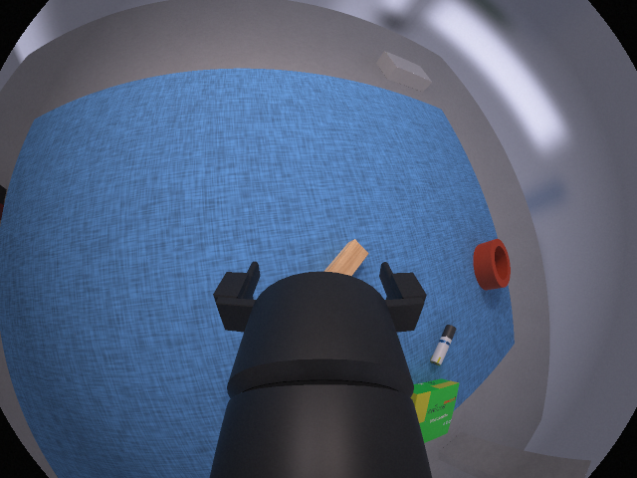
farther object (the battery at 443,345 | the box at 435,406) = battery
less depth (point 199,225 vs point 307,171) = point 199,225
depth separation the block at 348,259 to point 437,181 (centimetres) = 15
